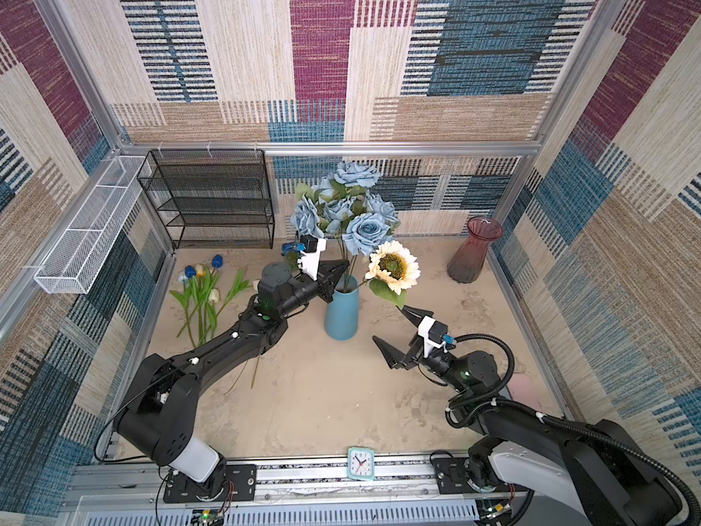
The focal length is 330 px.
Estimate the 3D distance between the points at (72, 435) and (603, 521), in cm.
99.0
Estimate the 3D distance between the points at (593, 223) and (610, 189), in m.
0.085
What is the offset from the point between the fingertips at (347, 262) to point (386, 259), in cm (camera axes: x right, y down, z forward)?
5.8, -0.2, -15.6
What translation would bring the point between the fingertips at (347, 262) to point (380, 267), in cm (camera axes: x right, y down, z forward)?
4.6, 1.4, -16.2
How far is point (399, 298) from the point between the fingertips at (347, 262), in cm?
18.1
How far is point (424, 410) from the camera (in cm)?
85.1
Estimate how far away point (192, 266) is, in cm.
111.4
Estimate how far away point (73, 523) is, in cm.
69.8
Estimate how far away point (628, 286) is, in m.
0.713
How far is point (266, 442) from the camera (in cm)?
80.2
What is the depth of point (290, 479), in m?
0.759
